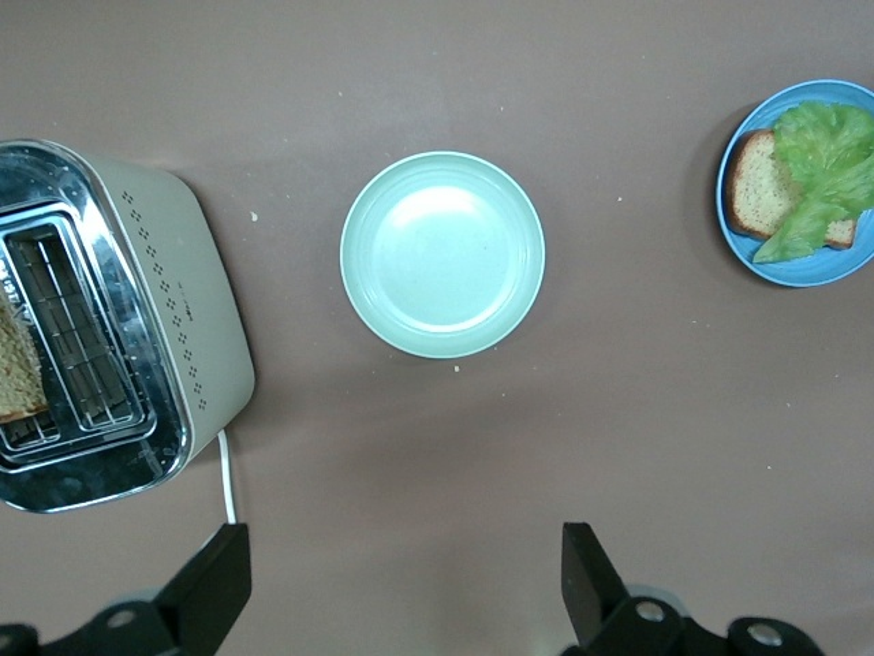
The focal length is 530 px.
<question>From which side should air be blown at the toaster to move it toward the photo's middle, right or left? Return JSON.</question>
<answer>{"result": "left"}</answer>
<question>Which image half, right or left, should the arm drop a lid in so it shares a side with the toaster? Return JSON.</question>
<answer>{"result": "left"}</answer>
